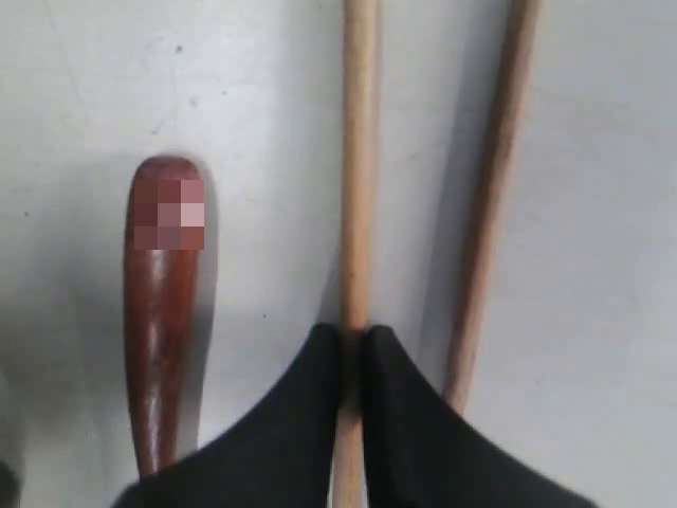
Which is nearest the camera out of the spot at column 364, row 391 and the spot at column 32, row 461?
spot at column 364, row 391
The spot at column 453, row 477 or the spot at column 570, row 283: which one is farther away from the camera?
spot at column 570, row 283
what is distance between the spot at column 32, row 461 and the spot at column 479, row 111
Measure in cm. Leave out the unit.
14.4
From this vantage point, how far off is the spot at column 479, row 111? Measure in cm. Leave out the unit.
10.6
